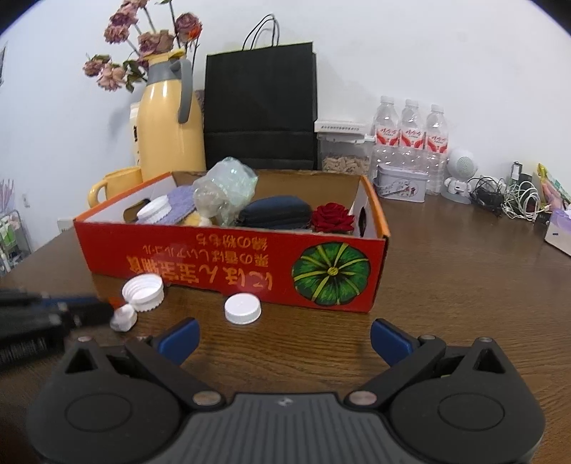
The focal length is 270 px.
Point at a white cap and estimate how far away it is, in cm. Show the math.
Pixel: (242, 308)
Endpoints: (224, 308), (261, 308)
Span in the image = 261 - 224 = 37 px
Actual span ~ 2.9 cm
Distance = focal length * actual span / span in the image = 270 * 2.9 / 37 = 21.2 cm
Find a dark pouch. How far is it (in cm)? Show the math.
Pixel: (284, 211)
Endpoints: (240, 212), (311, 212)
Span in the image = 311 - 240 = 71 px
Actual span ~ 6.5 cm
Distance = focal length * actual span / span in the image = 270 * 6.5 / 71 = 24.7 cm
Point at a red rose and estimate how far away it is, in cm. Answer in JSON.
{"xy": [330, 218], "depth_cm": 32.5}
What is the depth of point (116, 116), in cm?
65.7
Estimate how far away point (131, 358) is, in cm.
7.3
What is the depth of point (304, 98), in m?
0.46
